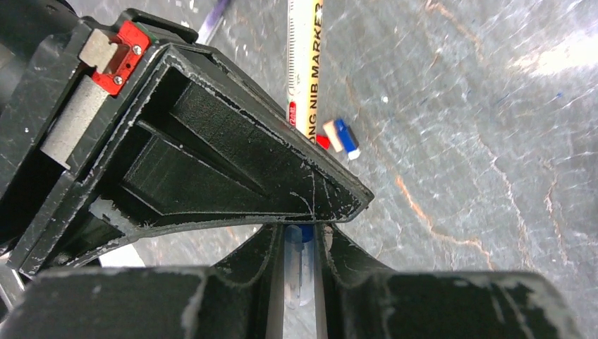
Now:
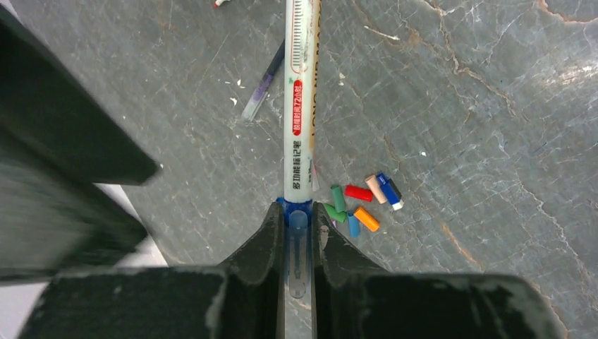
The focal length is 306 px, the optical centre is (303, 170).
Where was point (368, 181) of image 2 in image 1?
[326, 127]
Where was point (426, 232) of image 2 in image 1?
[380, 185]
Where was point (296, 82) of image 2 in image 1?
moved
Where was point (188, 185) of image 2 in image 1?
hidden
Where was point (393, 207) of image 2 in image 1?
[349, 157]
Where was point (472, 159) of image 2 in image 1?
[433, 108]
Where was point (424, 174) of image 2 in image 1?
[383, 122]
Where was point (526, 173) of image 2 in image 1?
[484, 126]
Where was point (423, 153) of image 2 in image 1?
[385, 98]
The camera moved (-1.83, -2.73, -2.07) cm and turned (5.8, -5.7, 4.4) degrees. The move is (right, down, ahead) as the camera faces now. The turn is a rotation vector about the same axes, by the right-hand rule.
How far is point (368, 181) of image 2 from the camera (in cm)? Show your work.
Same point in image 1: (326, 127)
Lens distortion: small
Without the rotation = (326, 127) rotated by (-5.8, 5.7, -4.4) degrees = (354, 155)
Disparity in y = 155 - 181 = -26 px
Pixels from centre = 155 - 170 = -15 px
Depth = (focal length * move down - pixels from centre * move ahead) / disparity = (306 * (-2.73) - (-15) * (-2.07)) / (-26) = (-835.38 - 31.05) / (-26) = -866.43 / (-26) = 33.3 cm
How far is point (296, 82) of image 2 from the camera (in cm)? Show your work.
Same point in image 1: it moved, so can't triangulate
Depth ~ 10.3 cm
